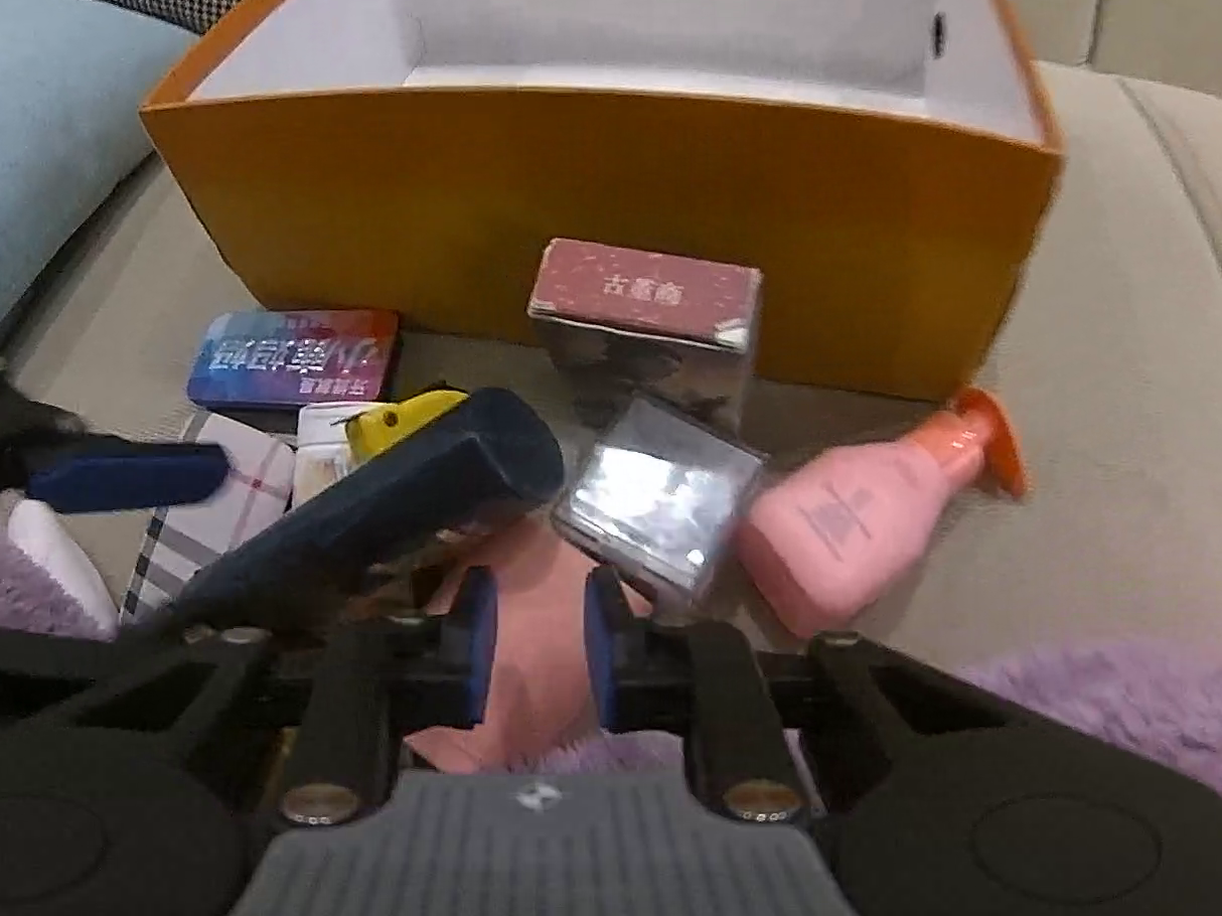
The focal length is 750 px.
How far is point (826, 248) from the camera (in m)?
0.194
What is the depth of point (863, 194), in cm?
17.4
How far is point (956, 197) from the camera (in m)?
0.164
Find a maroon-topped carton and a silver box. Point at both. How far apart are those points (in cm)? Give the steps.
Maroon-topped carton: pixel (647, 332), depth ≈ 17.3 cm
Silver box: pixel (657, 498), depth ≈ 19.1 cm
Difference across the image ≈ 4.1 cm
Depth difference = 19.1 - 17.3 = 1.8 cm
Total distance = √(difference across the image² + depth difference²) = √(4.1² + 1.8²) = 4.5 cm
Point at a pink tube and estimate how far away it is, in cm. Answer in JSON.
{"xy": [537, 614], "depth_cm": 17.2}
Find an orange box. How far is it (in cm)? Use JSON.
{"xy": [607, 201], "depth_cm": 20.5}
